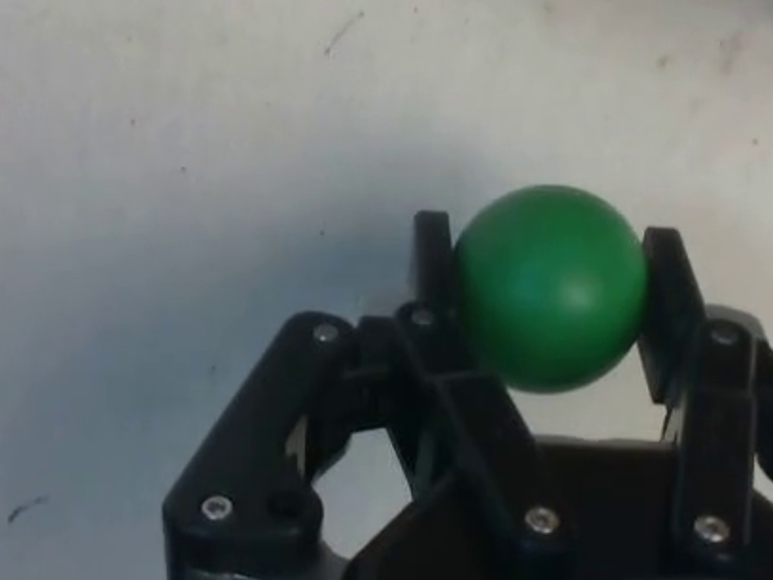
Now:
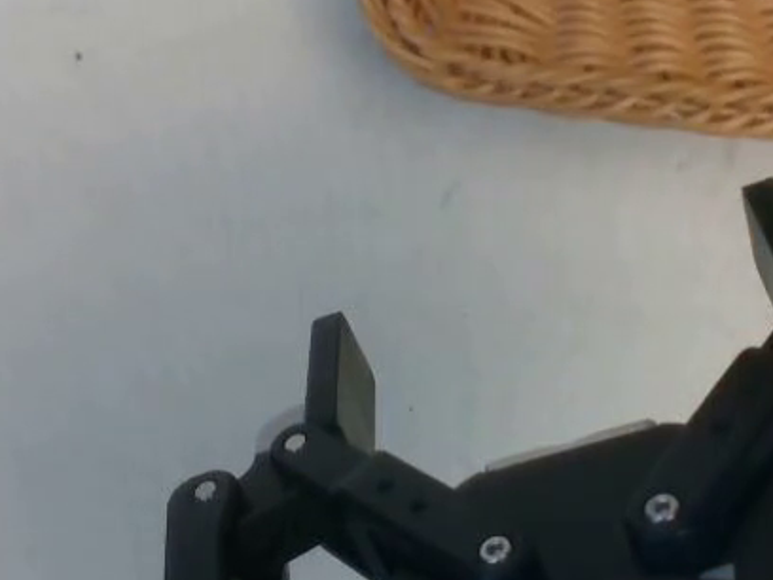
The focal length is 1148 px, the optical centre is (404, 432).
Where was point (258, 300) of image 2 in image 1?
[10, 155]
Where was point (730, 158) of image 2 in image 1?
[726, 67]
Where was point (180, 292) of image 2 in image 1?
out of view
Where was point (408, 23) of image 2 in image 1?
out of view
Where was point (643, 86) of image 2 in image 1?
out of view
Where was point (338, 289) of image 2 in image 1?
[142, 159]
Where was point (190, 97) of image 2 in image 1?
out of view
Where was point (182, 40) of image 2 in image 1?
out of view
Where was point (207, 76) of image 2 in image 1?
out of view
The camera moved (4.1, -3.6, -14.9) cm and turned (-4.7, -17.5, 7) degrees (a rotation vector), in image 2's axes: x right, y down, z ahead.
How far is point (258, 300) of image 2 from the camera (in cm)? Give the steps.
Match in image 1: (10, 155)
Lens distortion: small
Corrected for the turn = (10, 155) rotated by (4.7, 17.5, -7) degrees = (335, 100)
Parallax in y = 100 - 300 = -200 px
Pixels from centre = 100 - 432 = -332 px
Depth = (focal length * move down - pixels from centre * move ahead) / parallax = (1148 * (-3.6) - (-332) * (-14.9)) / (-200) = (-4132.8 - 4946.8) / (-200) = -9079.6 / (-200) = 45.4 cm
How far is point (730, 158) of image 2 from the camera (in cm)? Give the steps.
Match in image 1: (726, 67)
Lens distortion: small
Corrected for the turn = (726, 67) rotated by (4.7, 17.5, -7) degrees = (1108, -170)
Parallax in x = 1108 - 730 = 378 px
Pixels from centre = 1108 - 404 = 704 px
Depth = (focal length * move right - pixels from centre * move ahead) / parallax = (1148 * 4.1 - 704 * (-14.9)) / 378 = (4706.8 - (-10489.6)) / 378 = 15196.4 / 378 = 40.2 cm
